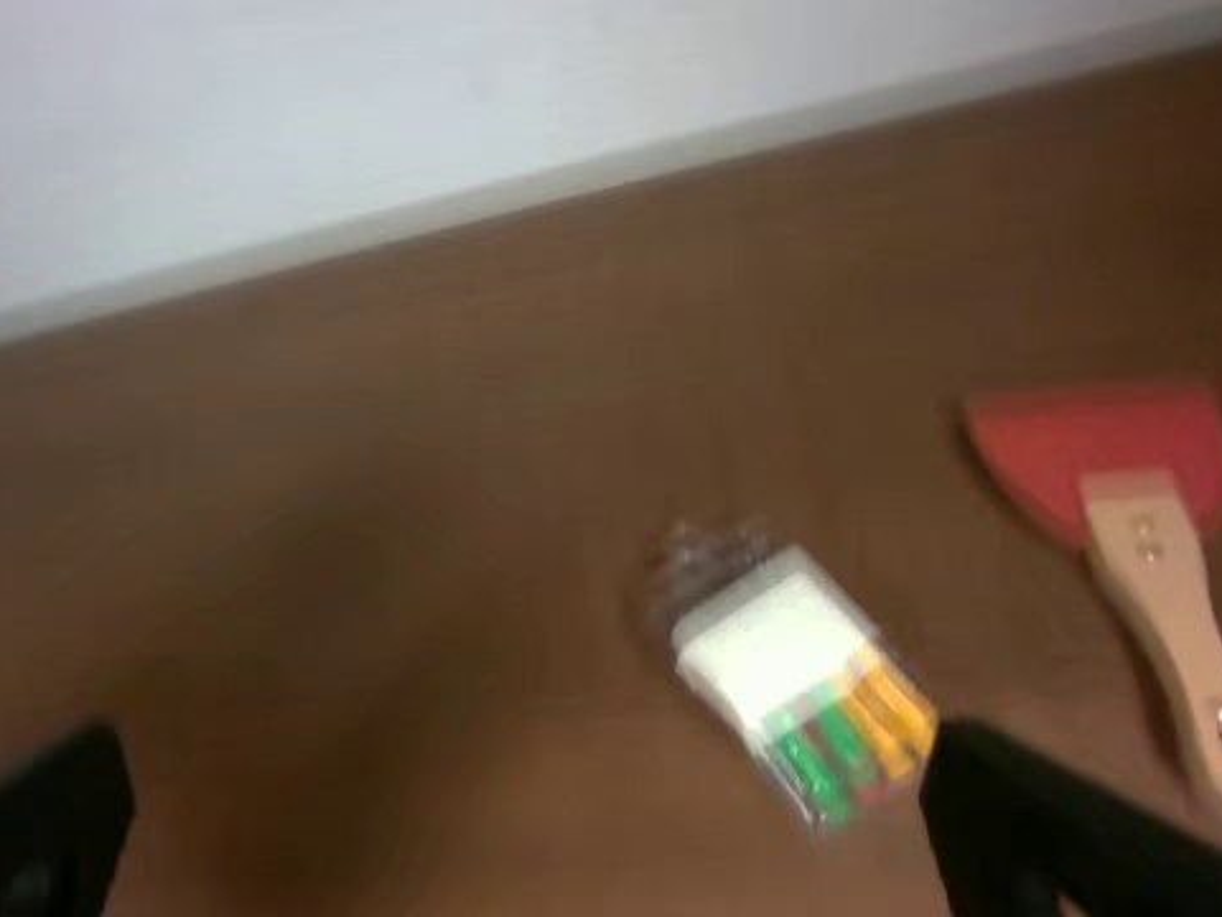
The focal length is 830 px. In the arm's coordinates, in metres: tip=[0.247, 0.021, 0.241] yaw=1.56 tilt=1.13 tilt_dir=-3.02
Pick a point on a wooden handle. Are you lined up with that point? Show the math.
Wooden handle: at (1146, 559)
Spot straight below the gripper: below the image
Gap right in the image ≈ 0.190 m
Gap up in the image ≈ 0.141 m
Image right, in the arm's axes = (cos(yaw), sin(yaw)) = (cos(1.56), sin(1.56)) = (0.011, 1.000)
Image up, in the arm's axes = (-sin(yaw), cos(yaw)) = (-1.000, 0.011)
Move = gap right × image right + gap up × image up = 0.190 × (0.011, 1.000) + 0.141 × (-1.000, 0.011) = (-0.139, 0.192) m
Target = tip + move = (0.247, 0.021) + (-0.139, 0.192) = (0.108, 0.213) m
Length of the move = √((-0.139)² + 0.192²) = 0.237 m
Lined up (within 0.02 m)? 0.237 ≥ 0.02, so no
